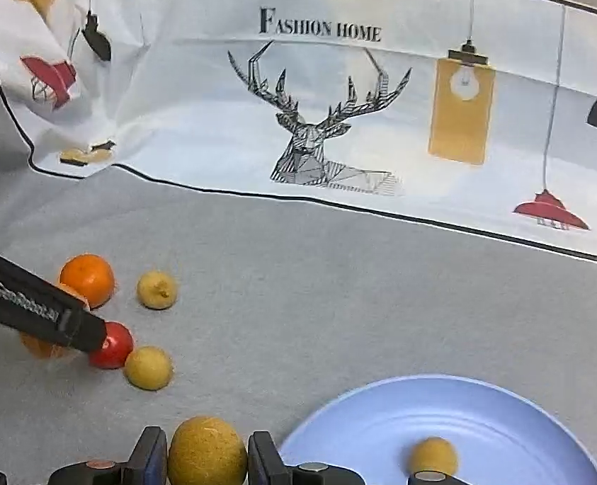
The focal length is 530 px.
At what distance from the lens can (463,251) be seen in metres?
0.429

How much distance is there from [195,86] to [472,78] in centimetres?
30.4

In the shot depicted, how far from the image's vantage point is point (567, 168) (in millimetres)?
521

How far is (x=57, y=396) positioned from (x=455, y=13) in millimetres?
501

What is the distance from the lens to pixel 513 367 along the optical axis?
33.3 centimetres

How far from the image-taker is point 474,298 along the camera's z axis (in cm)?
38.5

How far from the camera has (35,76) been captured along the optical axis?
1.534 feet

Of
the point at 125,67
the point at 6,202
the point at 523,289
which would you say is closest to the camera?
the point at 523,289

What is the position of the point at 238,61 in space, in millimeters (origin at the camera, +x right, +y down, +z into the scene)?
(-60, -202, 563)

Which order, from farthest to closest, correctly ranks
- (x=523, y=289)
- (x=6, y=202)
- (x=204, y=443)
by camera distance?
(x=6, y=202) → (x=523, y=289) → (x=204, y=443)

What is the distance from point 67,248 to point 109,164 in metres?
0.137

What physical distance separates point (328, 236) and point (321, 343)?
0.381 feet

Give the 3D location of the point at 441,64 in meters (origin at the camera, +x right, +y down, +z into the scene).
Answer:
(0.154, -0.188, 0.522)

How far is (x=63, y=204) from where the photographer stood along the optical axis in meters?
0.442

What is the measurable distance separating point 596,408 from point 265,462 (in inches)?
11.71

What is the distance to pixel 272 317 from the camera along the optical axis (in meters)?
0.361

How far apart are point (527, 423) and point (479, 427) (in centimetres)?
2.9

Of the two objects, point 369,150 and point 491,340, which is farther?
point 369,150

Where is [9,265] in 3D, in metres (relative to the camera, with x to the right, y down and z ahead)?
(-0.089, 0.005, 0.146)

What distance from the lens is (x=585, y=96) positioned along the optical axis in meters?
0.490

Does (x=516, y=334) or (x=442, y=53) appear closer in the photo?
(x=516, y=334)

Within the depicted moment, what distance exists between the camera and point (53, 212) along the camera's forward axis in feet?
1.416

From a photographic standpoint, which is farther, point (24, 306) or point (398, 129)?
point (398, 129)
